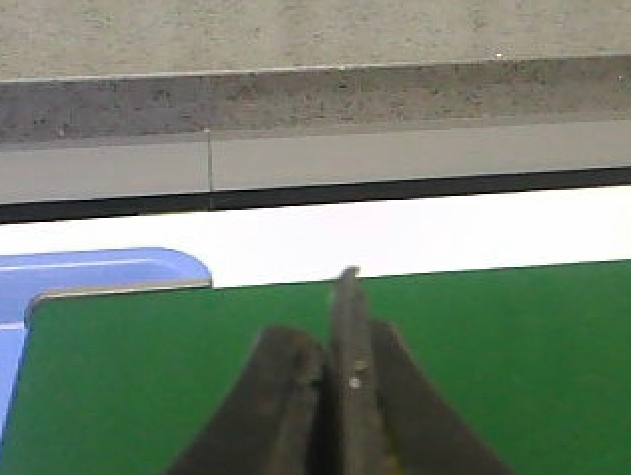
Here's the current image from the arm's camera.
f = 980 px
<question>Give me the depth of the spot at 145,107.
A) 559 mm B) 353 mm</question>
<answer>A</answer>
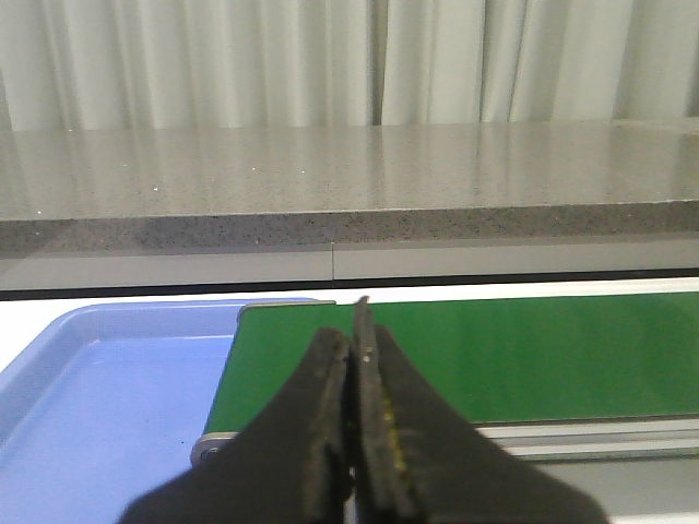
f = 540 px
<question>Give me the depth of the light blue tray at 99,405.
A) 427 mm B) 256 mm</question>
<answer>A</answer>
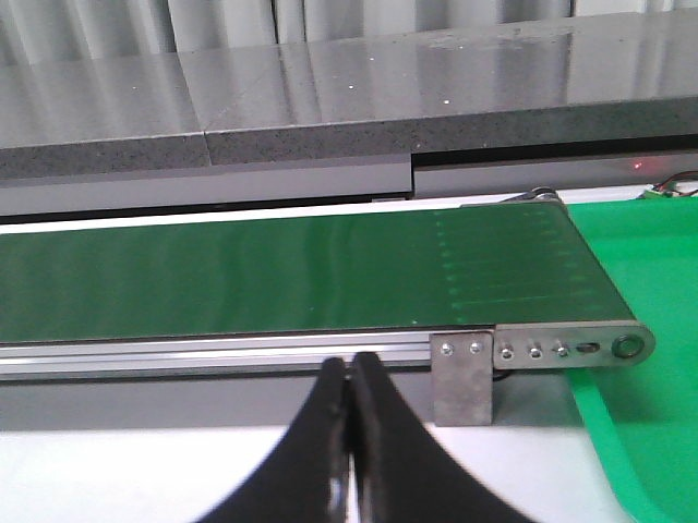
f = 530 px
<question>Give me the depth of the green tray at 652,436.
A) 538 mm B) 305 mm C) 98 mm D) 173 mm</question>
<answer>B</answer>
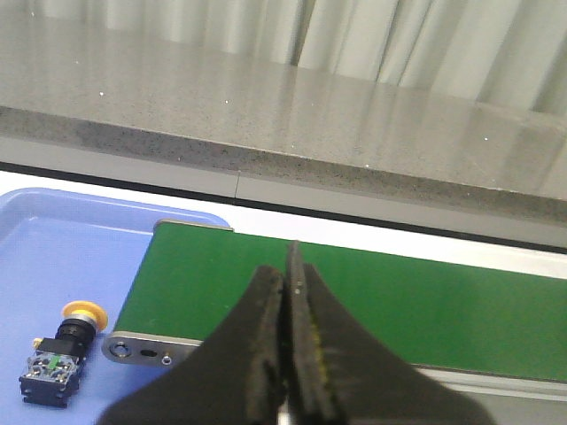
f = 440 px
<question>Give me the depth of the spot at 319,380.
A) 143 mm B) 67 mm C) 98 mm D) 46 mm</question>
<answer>B</answer>
